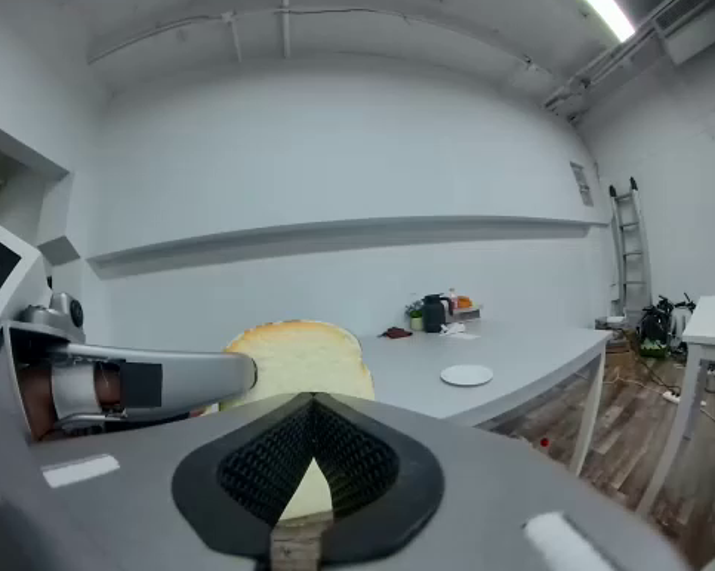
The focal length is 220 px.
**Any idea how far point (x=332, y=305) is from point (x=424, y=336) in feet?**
1.9 ft

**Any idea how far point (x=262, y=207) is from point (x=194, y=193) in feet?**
1.5 ft

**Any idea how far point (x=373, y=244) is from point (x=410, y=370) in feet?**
3.0 ft

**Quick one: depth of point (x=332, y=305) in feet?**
4.5 ft

